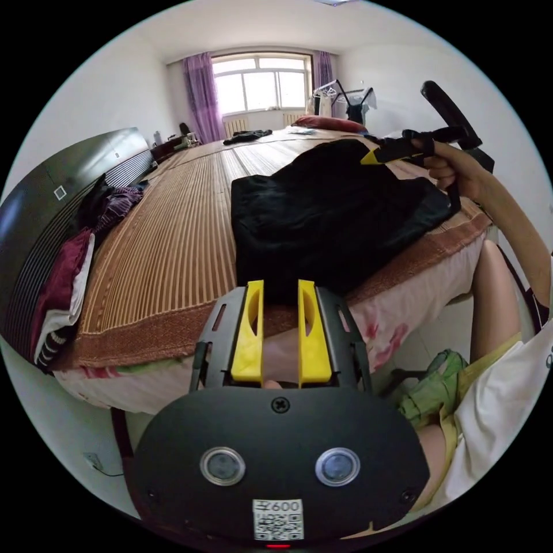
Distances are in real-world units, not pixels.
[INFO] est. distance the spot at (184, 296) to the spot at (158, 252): 19 cm
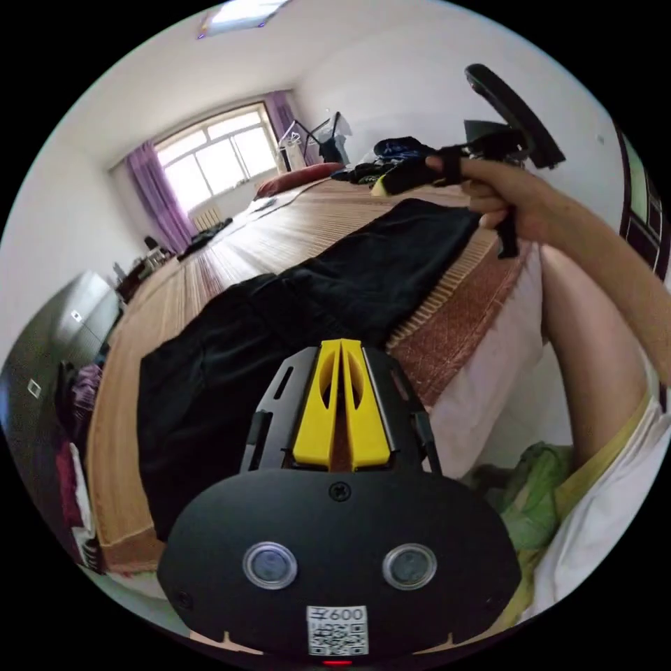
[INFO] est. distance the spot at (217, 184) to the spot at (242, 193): 75 cm
